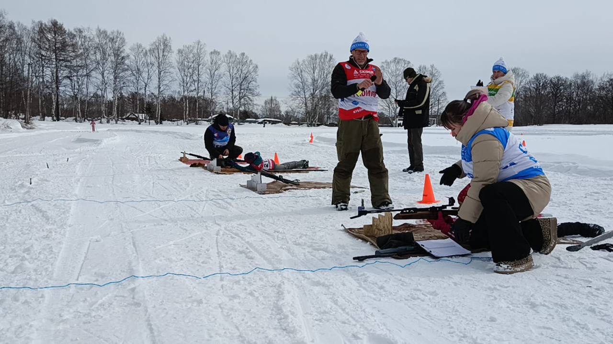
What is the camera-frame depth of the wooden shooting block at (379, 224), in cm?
409.0
